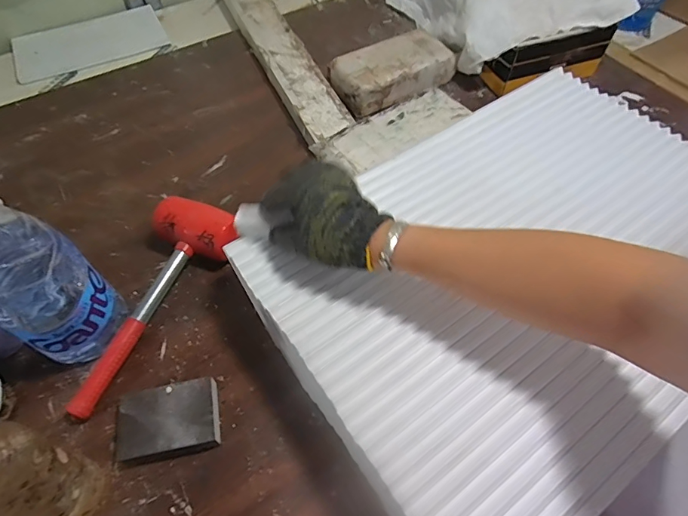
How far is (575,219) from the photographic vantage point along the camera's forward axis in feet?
2.25

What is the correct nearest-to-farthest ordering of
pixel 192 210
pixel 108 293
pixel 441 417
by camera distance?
pixel 441 417
pixel 108 293
pixel 192 210

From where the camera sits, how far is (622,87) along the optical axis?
819 mm

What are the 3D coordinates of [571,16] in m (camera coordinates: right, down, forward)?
(0.390, -0.415, 0.741)

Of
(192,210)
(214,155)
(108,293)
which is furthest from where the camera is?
(214,155)

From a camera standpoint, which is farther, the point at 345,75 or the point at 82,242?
the point at 345,75

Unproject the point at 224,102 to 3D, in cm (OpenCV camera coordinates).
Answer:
(-21.7, -28.2, 78.4)

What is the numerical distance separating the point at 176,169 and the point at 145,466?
44.0 centimetres

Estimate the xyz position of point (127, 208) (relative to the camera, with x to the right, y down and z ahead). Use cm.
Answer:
(-33.1, -7.5, 66.0)

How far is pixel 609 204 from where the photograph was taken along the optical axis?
654 millimetres

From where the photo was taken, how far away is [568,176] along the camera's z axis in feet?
2.21

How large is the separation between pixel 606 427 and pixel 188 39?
1.00 meters

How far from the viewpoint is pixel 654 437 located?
0.37 meters

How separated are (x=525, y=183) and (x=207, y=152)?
52.0cm

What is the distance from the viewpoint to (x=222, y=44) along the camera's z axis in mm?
897

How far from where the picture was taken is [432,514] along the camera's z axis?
0.34 metres

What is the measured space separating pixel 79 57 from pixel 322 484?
952 millimetres

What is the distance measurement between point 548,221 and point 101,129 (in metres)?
0.78

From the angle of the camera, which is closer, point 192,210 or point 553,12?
point 192,210

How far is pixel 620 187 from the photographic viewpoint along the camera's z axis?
0.64m

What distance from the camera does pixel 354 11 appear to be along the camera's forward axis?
962 mm

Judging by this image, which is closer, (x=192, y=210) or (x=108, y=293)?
(x=108, y=293)

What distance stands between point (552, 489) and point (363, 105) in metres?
0.61
